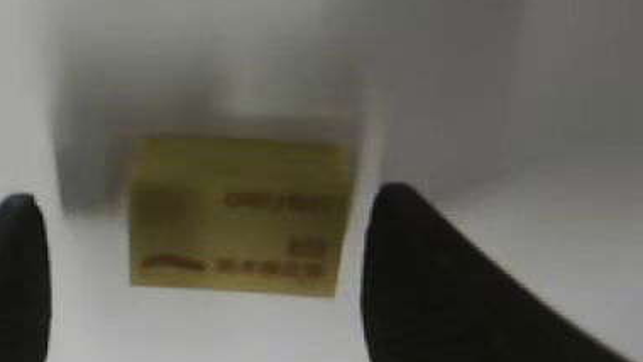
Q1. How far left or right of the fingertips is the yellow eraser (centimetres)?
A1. Just about 0.3 cm to the right.

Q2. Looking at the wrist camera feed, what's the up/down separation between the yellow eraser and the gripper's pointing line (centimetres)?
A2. A correction of 0.8 cm up.

